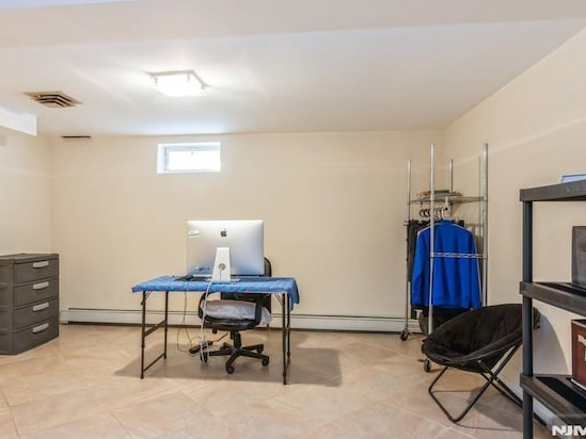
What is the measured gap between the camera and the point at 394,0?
1641 mm

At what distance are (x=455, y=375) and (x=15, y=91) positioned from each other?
4.38 m

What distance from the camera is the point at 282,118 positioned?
3941 millimetres

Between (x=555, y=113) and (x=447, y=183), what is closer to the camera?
(x=555, y=113)

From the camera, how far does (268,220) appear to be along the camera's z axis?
459 centimetres

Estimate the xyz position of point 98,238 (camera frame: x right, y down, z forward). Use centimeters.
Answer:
(-249, 24, 473)

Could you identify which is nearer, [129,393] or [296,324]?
[129,393]

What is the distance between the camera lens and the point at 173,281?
3119mm

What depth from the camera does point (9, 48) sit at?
7.33 feet

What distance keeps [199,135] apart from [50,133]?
1801mm

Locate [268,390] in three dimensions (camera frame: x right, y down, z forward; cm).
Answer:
(-19, 133, 292)

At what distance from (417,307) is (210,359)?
2.02 m

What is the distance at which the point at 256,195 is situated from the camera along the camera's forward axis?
460 cm

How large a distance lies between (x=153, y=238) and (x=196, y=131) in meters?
1.44

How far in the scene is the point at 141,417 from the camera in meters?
2.47

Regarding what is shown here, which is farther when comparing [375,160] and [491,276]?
[375,160]

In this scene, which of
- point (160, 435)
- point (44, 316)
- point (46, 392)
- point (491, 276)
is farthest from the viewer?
point (44, 316)

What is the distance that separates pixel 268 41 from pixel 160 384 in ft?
8.72

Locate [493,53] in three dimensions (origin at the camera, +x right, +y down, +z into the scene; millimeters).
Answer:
(1255, -1041, 2432)

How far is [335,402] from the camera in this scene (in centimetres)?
276

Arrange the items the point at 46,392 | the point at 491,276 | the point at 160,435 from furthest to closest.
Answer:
the point at 491,276
the point at 46,392
the point at 160,435

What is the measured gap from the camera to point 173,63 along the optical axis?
2500 millimetres

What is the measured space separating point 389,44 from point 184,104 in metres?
1.96
